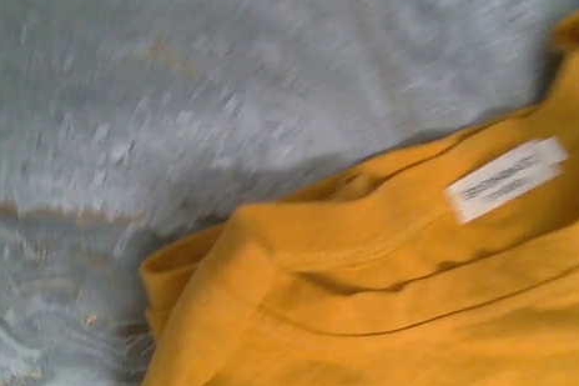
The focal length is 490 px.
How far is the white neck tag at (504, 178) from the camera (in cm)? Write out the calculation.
Physical size ≈ 4.7 cm
Endpoints: (453, 206), (561, 148)
Size in pixels = √((561 − 453)² + (206 − 148)²) = 123 px
Depth = focal length × physical size / size in pixels = 490 × 4.7 / 123 = 18.7 cm
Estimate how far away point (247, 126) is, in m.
0.158
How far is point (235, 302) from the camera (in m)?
0.140
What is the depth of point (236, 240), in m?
0.134
